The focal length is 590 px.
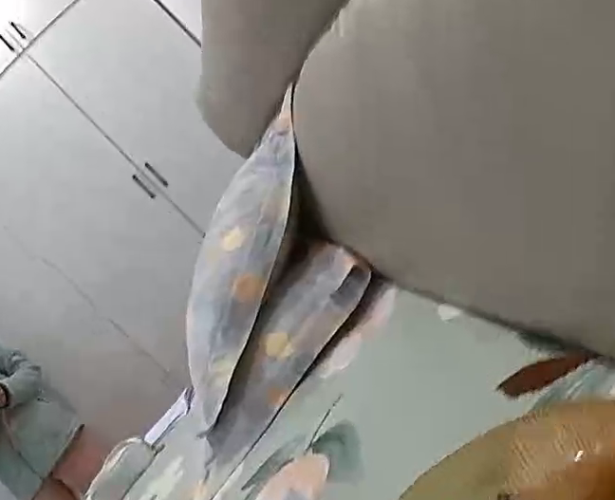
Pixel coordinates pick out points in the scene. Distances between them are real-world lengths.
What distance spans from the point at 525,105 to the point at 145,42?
7.141ft

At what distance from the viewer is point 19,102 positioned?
6.890ft

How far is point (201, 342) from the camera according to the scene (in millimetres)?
908

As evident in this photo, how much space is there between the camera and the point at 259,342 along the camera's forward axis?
0.89 m

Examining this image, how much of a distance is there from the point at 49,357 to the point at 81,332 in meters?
0.16

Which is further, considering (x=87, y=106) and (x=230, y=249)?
(x=87, y=106)

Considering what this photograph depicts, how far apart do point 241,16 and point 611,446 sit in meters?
0.72

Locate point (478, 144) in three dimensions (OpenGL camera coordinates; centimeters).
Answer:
(10.6, 7.3, -37.1)

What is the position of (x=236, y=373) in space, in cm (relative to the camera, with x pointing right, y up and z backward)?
(-10.9, -18.2, -88.1)

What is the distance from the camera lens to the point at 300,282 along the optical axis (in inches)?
35.96

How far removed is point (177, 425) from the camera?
1360mm

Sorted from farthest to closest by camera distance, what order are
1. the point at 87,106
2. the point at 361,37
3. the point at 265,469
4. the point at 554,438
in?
the point at 87,106 > the point at 265,469 > the point at 361,37 > the point at 554,438

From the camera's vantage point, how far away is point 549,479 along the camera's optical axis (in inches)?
10.99

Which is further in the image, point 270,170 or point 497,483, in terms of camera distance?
point 270,170

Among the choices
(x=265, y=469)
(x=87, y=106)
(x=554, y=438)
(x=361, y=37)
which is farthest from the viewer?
(x=87, y=106)

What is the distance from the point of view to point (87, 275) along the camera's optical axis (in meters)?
2.19

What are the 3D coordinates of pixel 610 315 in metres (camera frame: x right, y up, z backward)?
(0.191, -0.034, -0.337)

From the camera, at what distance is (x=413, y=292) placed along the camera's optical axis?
75.8 cm

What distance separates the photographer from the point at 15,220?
2123 mm

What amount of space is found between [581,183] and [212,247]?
745 mm

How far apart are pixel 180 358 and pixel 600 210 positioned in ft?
6.95

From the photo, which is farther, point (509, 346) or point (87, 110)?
point (87, 110)

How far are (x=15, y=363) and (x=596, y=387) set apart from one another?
2.07 metres
